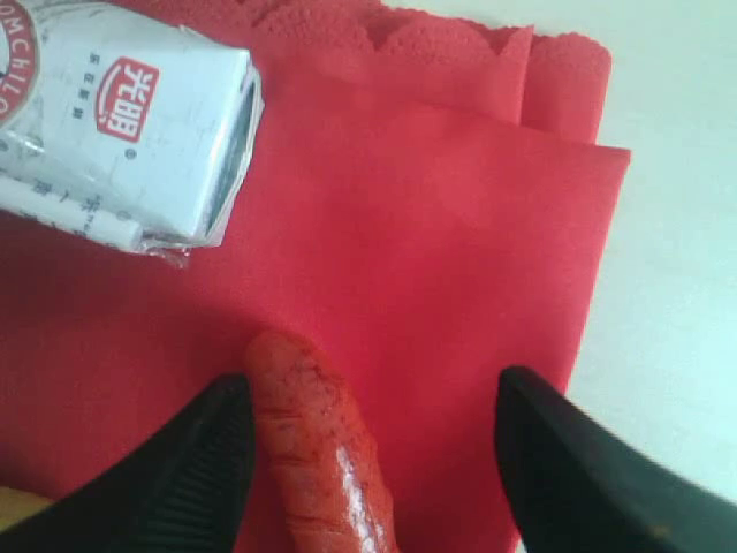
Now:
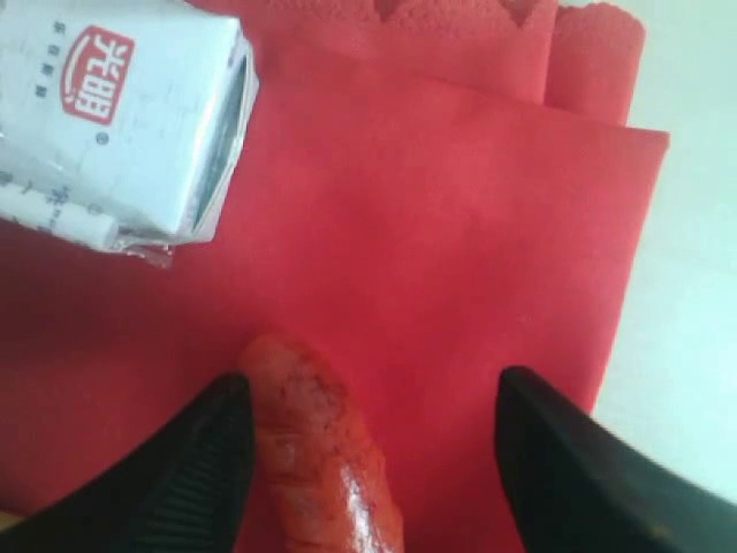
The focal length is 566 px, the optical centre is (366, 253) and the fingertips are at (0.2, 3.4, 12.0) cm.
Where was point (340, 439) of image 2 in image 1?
[337, 423]
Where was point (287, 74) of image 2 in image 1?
[290, 96]
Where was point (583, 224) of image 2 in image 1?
[554, 232]
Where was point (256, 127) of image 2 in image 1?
[262, 143]
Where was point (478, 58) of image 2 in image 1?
[461, 82]
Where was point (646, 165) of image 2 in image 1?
[610, 179]
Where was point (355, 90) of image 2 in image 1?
[350, 110]
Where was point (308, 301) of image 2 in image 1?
[307, 299]
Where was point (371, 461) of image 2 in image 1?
[364, 443]
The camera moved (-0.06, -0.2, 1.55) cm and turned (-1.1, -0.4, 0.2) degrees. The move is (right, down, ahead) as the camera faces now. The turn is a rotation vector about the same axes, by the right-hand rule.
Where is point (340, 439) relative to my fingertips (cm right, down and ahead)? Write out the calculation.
Match in image 1: (337, 423)
Lens distortion: small
Corrected for the turn = (337, 423) rotated by (1.1, 0.4, -0.2) degrees = (342, 411)
Shift in y = 411 − 439 = -28 px
Pixels from centre = 411 − 253 = 158 px
Depth = (focal length × move down − pixels from centre × move ahead) / shift = (566 × (-0.2) − 158 × 1.55) / (-28) = (-113.2 − 244.9) / (-28) = -358.1 / (-28) = 12.8 cm
Right of the camera = (x − centre x) × depth / focal length = (340 − 366) × 12.8 / 566 = -0.6 cm
Down from the camera = (y − centre y) × depth / focal length = (439 − 253) × 12.8 / 566 = 4.2 cm
From the fingertips = (right, down, depth) − fingertips = (-0.6, 4.2, 12.8) − (0.2, 3.4, 12.0) = (-0.8, 0.8, 0.8) cm
Between the fingers? maybe
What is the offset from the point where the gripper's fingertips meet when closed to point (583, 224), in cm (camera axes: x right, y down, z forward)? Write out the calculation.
Match in image 1: (554, 232)
Lens distortion: small
Corrected for the turn = (554, 232) rotated by (1.1, 0.4, -0.2) degrees = (558, 220)
Shift in x = 558 − 583 = -25 px
Pixels from centre = 558 − 366 = 192 px
Depth = (focal length × move right − pixels from centre × move ahead) / shift = (566 × (-0.06) − 192 × 1.55) / (-25) = (-33.96 − 297.6) / (-25) = -331.56 / (-25) = 13.3 cm
Right of the camera = (x − centre x) × depth / focal length = (583 − 366) × 13.3 / 566 = 5.1 cm
Down from the camera = (y − centre y) × depth / focal length = (224 − 253) × 13.3 / 566 = -0.7 cm
From the fingertips = (right, down, depth) − fingertips = (5.1, -0.7, 13.3) − (0.2, 3.4, 12.0) = (4.9, -4.1, 1.3) cm
Between the fingers? no
